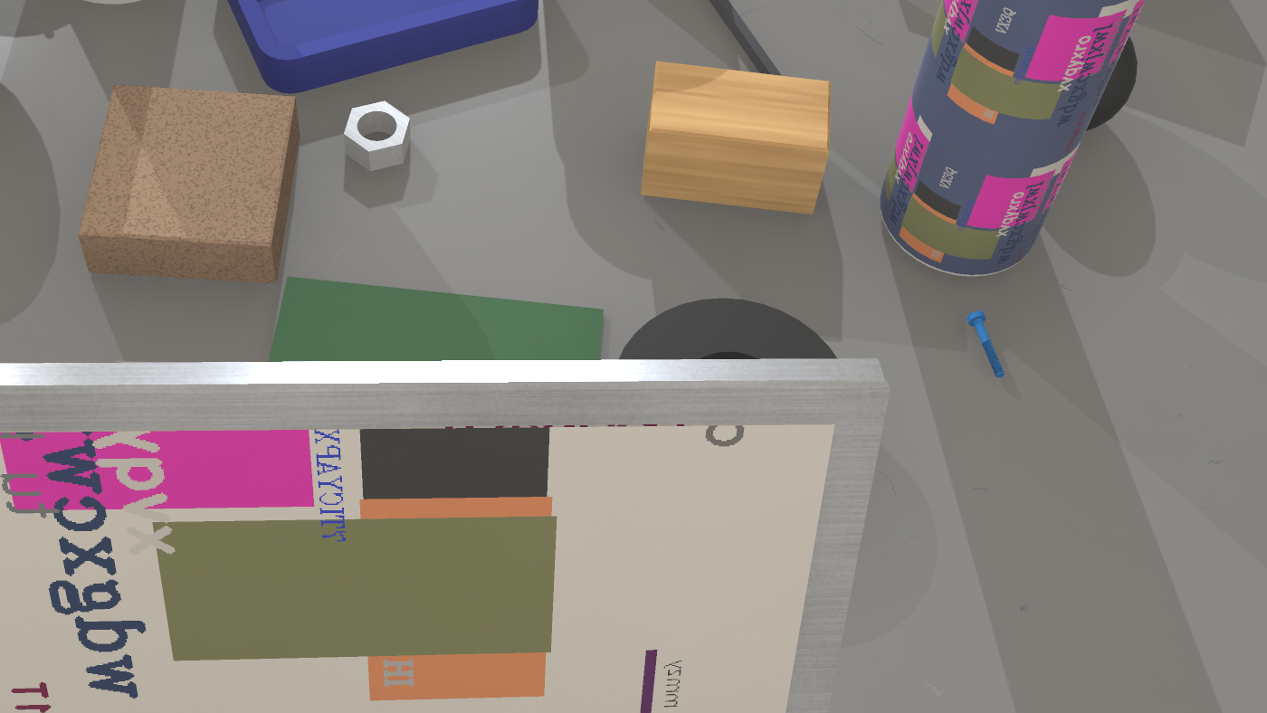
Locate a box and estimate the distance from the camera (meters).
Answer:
(191, 185), 0.530 meters

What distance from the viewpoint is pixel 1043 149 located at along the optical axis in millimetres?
506

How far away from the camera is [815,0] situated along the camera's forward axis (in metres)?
0.63

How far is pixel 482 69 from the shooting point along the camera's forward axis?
1.949 feet

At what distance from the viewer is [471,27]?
1.942 feet

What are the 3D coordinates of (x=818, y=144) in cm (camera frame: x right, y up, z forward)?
(5.8, 6.7, 54.4)

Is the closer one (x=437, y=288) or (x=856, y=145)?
(x=437, y=288)

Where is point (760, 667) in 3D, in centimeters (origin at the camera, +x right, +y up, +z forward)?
(2.5, -6.2, 34.6)

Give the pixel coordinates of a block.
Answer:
[737, 137]

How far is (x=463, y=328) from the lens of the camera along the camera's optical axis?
53.1 centimetres

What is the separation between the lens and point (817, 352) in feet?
1.70

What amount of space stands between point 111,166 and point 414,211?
94 mm

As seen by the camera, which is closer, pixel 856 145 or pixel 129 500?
pixel 129 500

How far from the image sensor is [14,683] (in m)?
0.33

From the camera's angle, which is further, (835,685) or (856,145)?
(856,145)

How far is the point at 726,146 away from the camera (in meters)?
0.55

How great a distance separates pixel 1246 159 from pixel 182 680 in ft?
1.38

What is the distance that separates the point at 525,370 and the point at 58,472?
83 mm

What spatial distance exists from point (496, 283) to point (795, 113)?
0.11 metres
